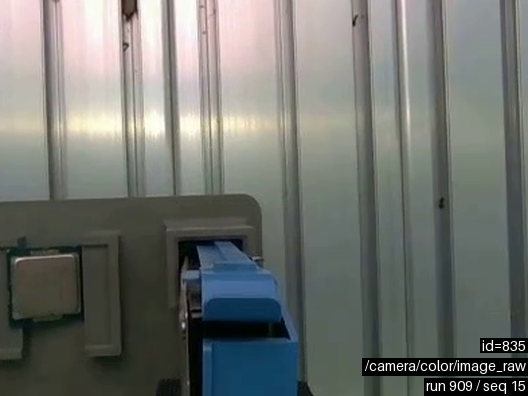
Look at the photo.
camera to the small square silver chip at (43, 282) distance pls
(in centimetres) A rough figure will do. Close to 24 cm.
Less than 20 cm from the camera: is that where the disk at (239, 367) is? Yes
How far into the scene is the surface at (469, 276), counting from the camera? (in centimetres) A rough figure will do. Depth: 30 cm.
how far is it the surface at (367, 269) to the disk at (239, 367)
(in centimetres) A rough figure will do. They're about 19 cm apart.
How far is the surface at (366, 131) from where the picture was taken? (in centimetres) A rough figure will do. Roughly 29 cm.
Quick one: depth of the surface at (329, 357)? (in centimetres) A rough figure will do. It's 29 cm away.
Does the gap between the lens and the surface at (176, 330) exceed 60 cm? No
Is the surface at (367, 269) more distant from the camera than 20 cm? Yes
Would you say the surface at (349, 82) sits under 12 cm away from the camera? No
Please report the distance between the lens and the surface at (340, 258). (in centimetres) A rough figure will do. It's roughly 29 cm from the lens.
